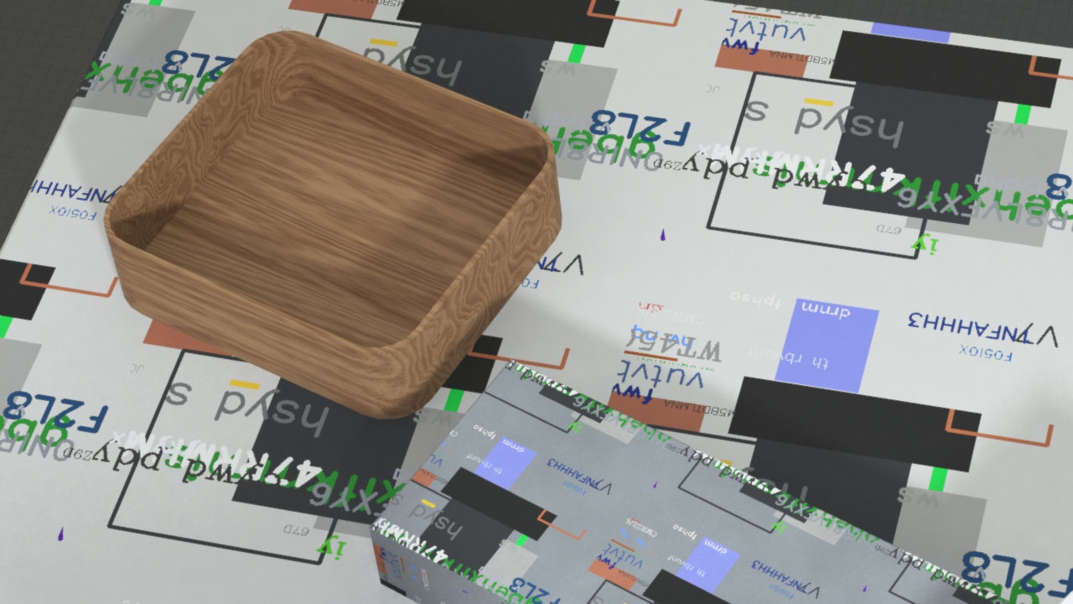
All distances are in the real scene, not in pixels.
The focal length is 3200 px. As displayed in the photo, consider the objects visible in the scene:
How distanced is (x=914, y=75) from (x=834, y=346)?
132mm

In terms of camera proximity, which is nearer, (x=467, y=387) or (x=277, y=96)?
(x=467, y=387)

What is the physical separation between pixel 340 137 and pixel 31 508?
0.190 meters

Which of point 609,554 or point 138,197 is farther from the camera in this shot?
point 138,197

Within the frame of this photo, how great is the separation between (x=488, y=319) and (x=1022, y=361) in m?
0.186

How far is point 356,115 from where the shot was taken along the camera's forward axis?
119.1 cm

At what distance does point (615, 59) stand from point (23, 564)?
0.299m

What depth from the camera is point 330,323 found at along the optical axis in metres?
1.128

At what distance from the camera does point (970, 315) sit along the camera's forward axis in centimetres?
111.1

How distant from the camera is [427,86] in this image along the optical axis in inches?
45.35

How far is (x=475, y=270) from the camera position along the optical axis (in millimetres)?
1099

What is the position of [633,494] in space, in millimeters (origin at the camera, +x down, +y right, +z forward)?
(62, 31, 1032)

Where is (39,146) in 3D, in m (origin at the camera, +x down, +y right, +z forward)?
(-0.109, -0.349, 2.247)

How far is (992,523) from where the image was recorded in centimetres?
105.4

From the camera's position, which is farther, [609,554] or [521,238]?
[521,238]

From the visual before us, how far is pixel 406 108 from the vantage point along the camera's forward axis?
116.9cm

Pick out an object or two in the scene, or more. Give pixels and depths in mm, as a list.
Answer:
- tray (336, 222): 1158 mm

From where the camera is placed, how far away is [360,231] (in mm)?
1155
